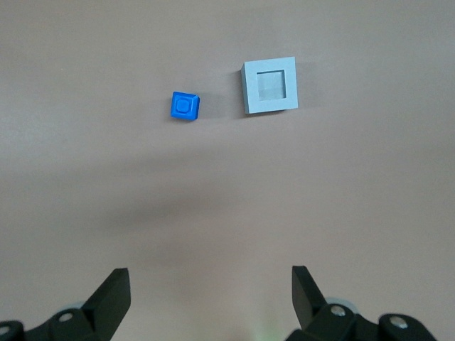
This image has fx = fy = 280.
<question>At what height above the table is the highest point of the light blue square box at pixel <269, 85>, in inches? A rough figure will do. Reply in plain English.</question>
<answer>Its top is 3 in up.</answer>
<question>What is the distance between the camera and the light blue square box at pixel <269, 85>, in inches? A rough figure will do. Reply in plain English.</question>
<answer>Around 20 in.</answer>
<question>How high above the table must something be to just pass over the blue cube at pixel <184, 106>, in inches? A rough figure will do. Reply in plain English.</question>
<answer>Its top is 3 in up.</answer>
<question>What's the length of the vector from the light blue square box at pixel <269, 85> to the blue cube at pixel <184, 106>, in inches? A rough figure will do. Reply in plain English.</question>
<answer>The distance is about 6 in.</answer>
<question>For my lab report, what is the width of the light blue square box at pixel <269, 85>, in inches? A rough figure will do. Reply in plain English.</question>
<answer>4 in wide.</answer>
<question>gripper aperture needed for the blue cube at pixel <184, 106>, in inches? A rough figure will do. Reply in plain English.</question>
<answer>2 in wide.</answer>
